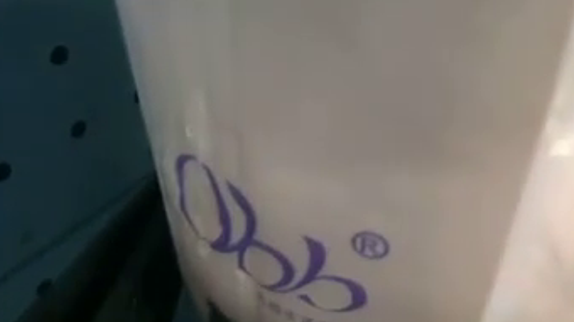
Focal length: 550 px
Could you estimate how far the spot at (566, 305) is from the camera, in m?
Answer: Somewhere near 0.062 metres.
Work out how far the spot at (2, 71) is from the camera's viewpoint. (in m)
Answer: The depth is 0.164 metres.
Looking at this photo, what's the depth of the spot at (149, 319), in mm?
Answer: I'd estimate 96 millimetres.
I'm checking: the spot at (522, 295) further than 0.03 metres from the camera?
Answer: yes
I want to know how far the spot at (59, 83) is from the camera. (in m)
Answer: Roughly 0.179 metres.
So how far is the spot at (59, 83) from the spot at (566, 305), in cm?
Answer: 16.0 centimetres or so.
